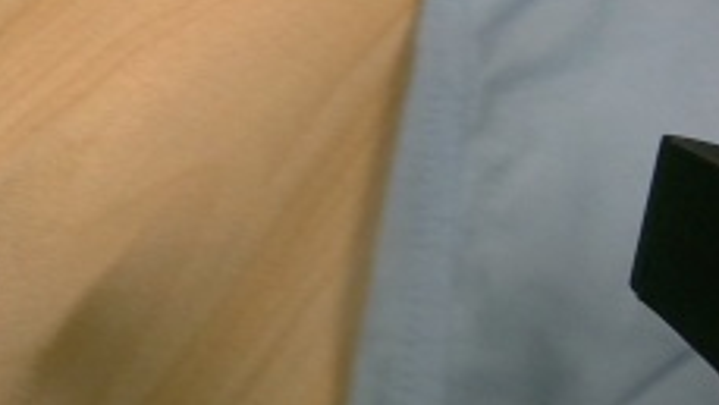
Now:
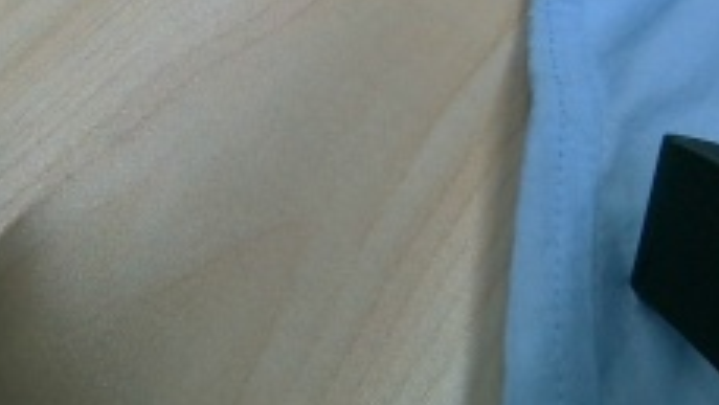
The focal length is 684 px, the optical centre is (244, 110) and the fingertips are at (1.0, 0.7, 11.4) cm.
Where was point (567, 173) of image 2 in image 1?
[438, 126]
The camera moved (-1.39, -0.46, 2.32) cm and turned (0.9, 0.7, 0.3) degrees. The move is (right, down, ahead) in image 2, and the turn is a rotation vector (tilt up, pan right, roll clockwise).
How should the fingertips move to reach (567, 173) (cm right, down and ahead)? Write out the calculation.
Same point in image 1: (438, 126)
Lens distortion: small
With the camera's turn undone = (438, 126) rotated by (-0.9, -0.7, -0.3) degrees = (429, 136)
Shift in x = 429 - 567 = -138 px
Pixels from centre = 429 - 244 = 185 px
Depth = (focal length · move right - pixels from centre · move ahead) / shift = (684 · (-1.39) - 185 · 2.32) / (-138) = (-950.76 - 429.2) / (-138) = -1379.96 / (-138) = 10.0 cm
Right of the camera = (x - centre x) · depth / focal length = (567 - 244) · 10.0 / 684 = 4.7 cm
Down from the camera = (y - centre y) · depth / focal length = (173 - 110) · 10.0 / 684 = 0.9 cm
Offset = (right, down, depth) - fingertips = (4.7, 0.9, 10.0) - (1.0, 0.7, 11.4) = (3.7, 0.2, -1.4) cm
Between the fingers? maybe
